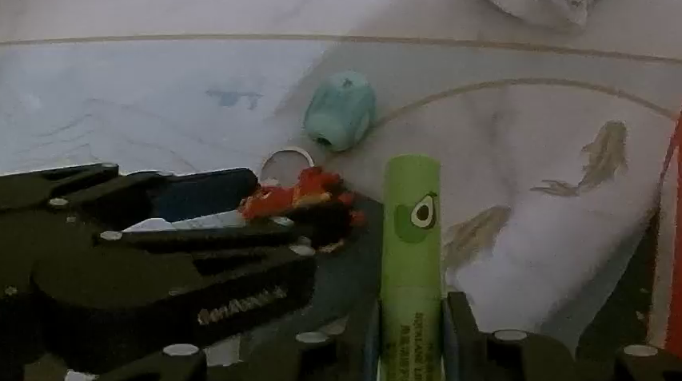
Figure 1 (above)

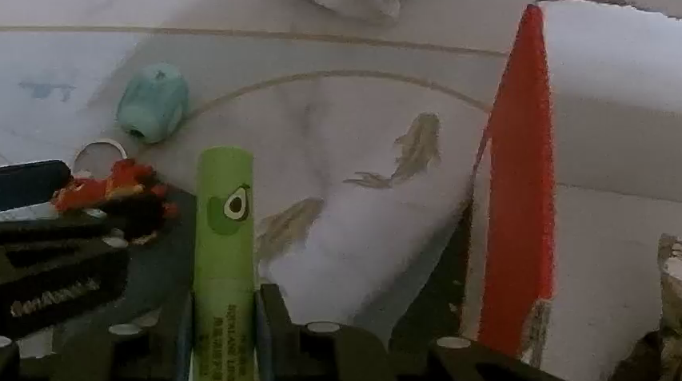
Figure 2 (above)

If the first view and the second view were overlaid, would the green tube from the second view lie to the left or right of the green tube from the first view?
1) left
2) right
1
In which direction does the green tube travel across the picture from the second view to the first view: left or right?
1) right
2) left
1
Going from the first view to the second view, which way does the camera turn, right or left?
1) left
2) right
2
